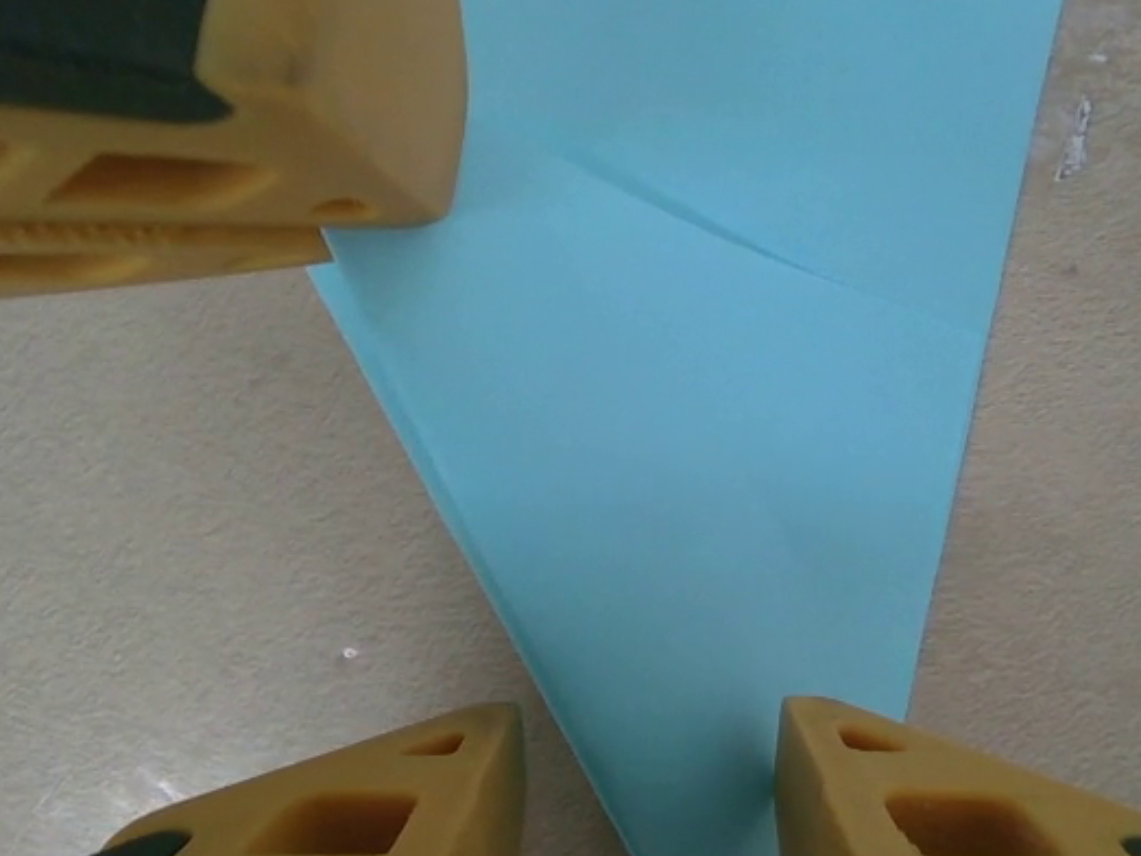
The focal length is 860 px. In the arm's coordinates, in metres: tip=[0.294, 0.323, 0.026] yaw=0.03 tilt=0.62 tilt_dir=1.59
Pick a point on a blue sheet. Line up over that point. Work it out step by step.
Blue sheet: pixel (675, 367)
Where the gripper would land: (653, 720)
Gap right in the picture: about 0.003 m
Gap up in the picture: about 0.043 m
Picture right, in the arm's axes = (cos(yaw), sin(yaw)) = (cos(0.03), sin(0.03)) = (1.000, 0.030)
Picture up, in the arm's axes = (-sin(yaw), cos(yaw)) = (-0.030, 1.000)
Move = gap right * picture right + gap up * picture up = 0.003 * (1.000, 0.030) + 0.043 * (-0.030, 1.000) = (0.002, 0.043) m
Goal = tip + move = (0.294, 0.323) + (0.002, 0.043) = (0.296, 0.366) m
Length of the move = sqrt(0.002^2 + 0.043^2) = 0.043 m
Lined up before moving (within 0.02 m)? 0.043 >= 0.02, so no
